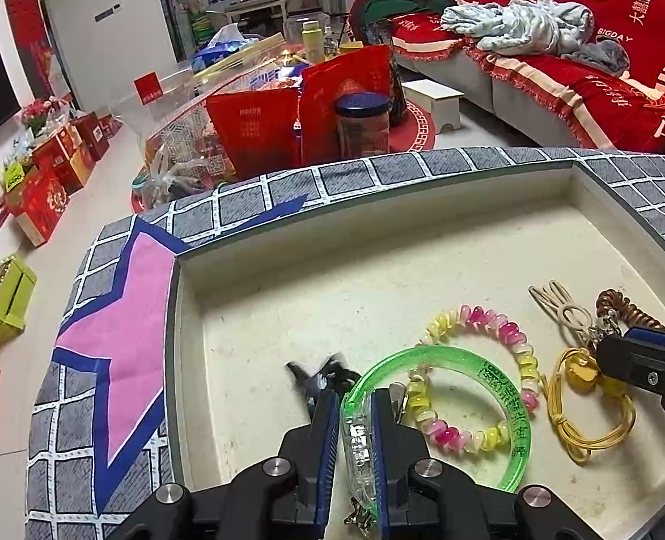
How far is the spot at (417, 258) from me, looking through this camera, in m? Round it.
0.20 metres

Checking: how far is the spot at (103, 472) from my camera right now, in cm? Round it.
13 centimetres

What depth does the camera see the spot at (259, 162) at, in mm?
590 millimetres

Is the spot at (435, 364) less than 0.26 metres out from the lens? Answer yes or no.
yes

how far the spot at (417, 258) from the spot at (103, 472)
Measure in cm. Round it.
22 centimetres

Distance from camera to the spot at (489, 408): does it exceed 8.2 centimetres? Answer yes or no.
yes

